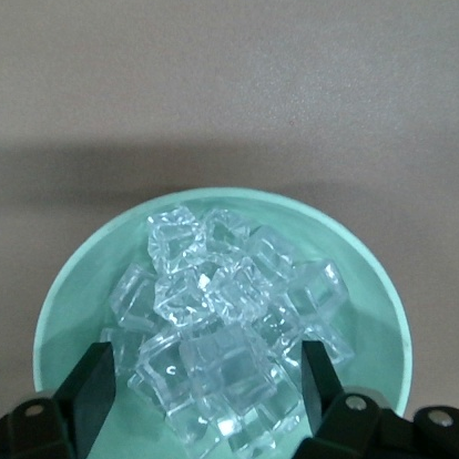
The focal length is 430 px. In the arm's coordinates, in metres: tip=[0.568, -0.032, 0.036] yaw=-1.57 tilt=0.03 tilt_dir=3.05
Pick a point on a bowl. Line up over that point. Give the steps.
Bowl: pixel (57, 306)
Spot straight below the gripper: (208, 342)
Offset right in the picture ≈ -0.051 m
Offset up in the picture ≈ 0.026 m
Picture right, in the arm's axes = (cos(yaw), sin(yaw)) = (cos(-1.57), sin(-1.57)) = (0.001, -1.000)
Picture up, in the arm's axes = (-sin(yaw), cos(yaw)) = (1.000, 0.001)
Move = offset right × picture right + offset up × picture up = -0.051 × (0.001, -1.000) + 0.026 × (1.000, 0.001) = (0.026, 0.051) m
Target = tip + move = (0.568, -0.032) + (0.026, 0.051) = (0.594, 0.019) m
Length of the move = √(0.026² + 0.051²) = 0.057 m
Lined up already (within 0.02 m)? 0.057 ≥ 0.02, so no
